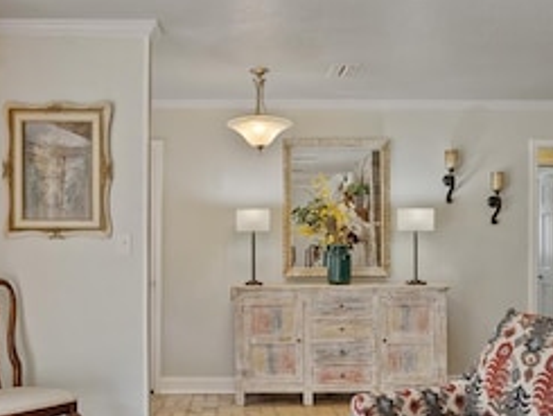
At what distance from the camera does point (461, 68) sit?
194 inches

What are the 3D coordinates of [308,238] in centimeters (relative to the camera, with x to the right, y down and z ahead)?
(26, 27, 583)

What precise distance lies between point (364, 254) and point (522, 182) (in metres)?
1.49

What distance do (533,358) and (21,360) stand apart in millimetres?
2693

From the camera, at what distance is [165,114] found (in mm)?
5908

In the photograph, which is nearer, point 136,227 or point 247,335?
point 136,227

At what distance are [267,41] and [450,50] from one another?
118cm

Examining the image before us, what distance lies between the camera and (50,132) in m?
3.92

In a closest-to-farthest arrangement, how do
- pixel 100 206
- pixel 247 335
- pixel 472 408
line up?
pixel 472 408, pixel 100 206, pixel 247 335

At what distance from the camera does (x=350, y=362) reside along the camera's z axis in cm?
535

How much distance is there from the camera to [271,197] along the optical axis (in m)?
5.90

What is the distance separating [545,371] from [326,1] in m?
2.04

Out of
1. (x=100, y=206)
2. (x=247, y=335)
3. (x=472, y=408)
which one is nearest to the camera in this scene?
(x=472, y=408)

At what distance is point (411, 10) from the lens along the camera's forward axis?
146 inches

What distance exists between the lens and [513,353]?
2880 millimetres

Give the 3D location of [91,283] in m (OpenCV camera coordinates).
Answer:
(-1.05, 0.43, 3.87)

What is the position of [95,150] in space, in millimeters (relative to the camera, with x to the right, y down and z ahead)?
(-1014, -314, 3902)

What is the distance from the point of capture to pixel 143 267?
152 inches

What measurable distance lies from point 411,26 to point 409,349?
255 centimetres

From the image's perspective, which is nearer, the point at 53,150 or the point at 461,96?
the point at 53,150

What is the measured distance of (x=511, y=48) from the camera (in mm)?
4428

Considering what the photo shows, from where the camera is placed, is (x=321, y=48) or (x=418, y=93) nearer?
(x=321, y=48)

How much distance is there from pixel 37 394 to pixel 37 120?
59.5 inches
